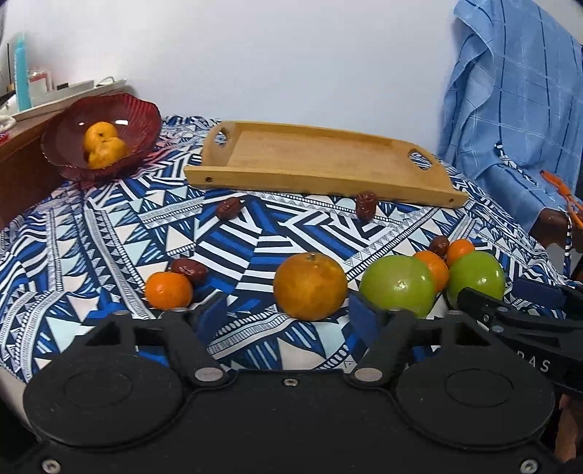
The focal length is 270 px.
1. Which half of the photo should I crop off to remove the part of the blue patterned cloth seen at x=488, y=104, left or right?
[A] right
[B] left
A
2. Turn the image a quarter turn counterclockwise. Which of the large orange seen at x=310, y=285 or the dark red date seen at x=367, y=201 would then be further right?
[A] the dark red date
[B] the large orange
B
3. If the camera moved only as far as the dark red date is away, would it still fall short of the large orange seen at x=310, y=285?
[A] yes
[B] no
B
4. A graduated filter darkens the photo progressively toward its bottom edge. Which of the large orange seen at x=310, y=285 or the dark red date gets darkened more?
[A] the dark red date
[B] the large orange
B
